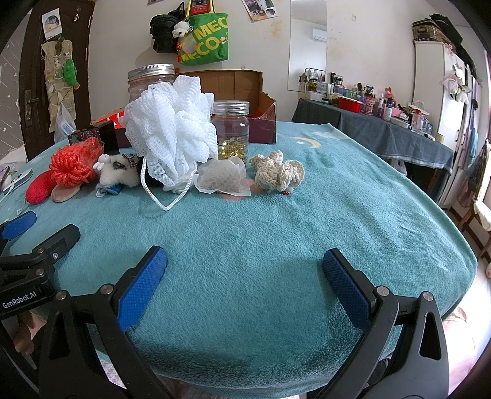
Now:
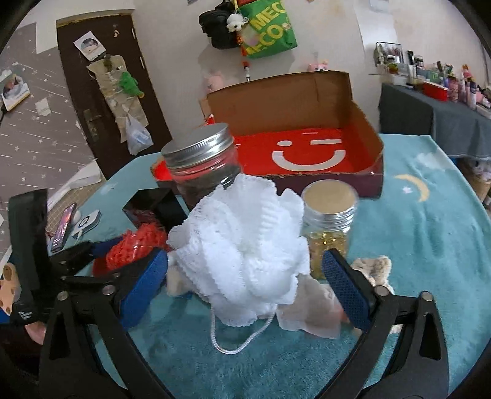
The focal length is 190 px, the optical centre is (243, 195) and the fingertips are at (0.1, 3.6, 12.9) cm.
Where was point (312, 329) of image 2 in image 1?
[226, 193]
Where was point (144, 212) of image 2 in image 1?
[89, 133]
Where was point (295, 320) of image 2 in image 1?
[210, 185]
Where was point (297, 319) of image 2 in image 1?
[212, 185]
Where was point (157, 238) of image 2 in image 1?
[97, 146]
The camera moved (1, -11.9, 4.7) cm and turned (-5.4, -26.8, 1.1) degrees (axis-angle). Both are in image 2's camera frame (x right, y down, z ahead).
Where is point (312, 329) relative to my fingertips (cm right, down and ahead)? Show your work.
Match in image 1: (226, 193)
Lens distortion: too large to triangulate
Depth by eye: about 11.1 cm
Right of the camera: about 5.3 cm
Down from the camera: about 10.2 cm
From the fingertips = (right, down, depth) - fingertips = (5.3, 10.2, 11.1) - (0.1, 3.6, 12.9) = (5.2, 6.6, -1.8) cm
Between the fingers? no
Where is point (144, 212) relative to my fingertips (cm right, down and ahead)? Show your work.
Match in image 1: (89, 133)
Lens distortion: too large to triangulate
Depth by eye: about 19.6 cm
Right of the camera: about -11.3 cm
Down from the camera: about 1.9 cm
From the fingertips = (right, down, depth) - fingertips = (-11.3, 1.9, 19.6) - (0.1, 3.6, 12.9) = (-11.4, -1.7, 6.7) cm
Between the fingers? no
